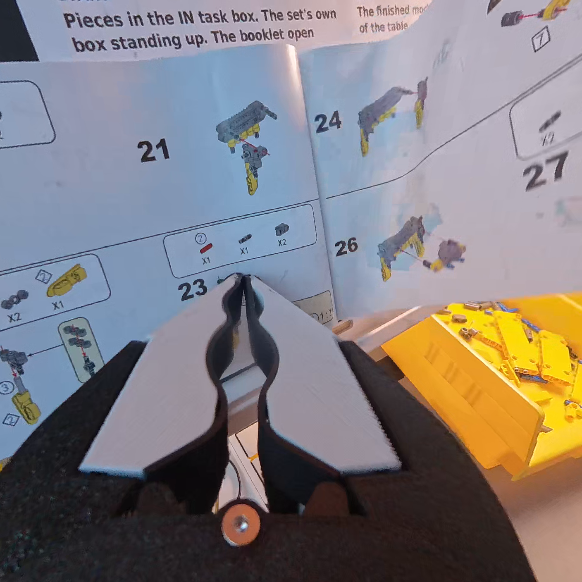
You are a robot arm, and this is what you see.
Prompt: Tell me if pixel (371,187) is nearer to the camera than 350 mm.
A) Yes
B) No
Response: A) Yes

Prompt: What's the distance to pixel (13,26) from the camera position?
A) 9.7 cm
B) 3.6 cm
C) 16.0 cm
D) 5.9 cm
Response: A) 9.7 cm

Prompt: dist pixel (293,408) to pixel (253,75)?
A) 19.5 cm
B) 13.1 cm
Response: B) 13.1 cm

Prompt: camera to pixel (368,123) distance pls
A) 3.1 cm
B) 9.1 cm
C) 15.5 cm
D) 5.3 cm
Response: C) 15.5 cm

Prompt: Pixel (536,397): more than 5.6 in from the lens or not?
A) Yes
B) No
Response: A) Yes

